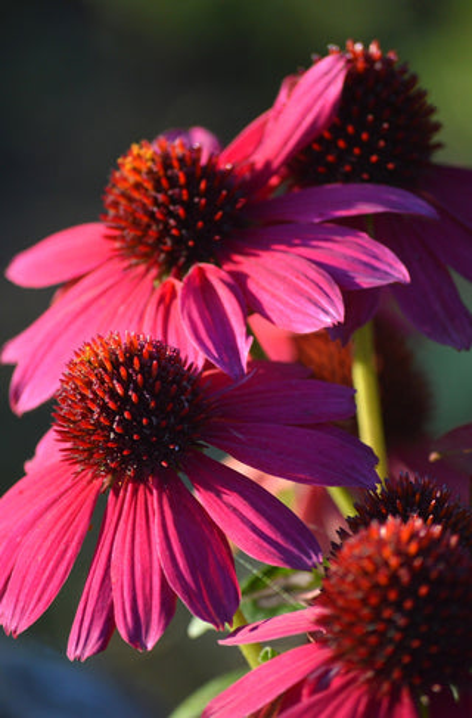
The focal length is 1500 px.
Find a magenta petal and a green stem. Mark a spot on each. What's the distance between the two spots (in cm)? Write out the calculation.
Magenta petal: pixel (339, 204), depth ~ 33.7 cm
Green stem: pixel (369, 395), depth ~ 33.8 cm
Difference in the image plane ~ 4.4 cm
Depth difference = 33.8 - 33.7 = 0.1 cm
Total distance = sqrt(difference in the image plane**2 + depth difference**2) = sqrt(4.4**2 + 0.1**2) = 4.4 cm
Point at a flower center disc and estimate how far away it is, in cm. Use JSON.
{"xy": [129, 409], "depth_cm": 30.9}
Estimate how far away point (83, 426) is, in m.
0.311
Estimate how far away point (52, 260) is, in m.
0.386
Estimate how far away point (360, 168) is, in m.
0.361
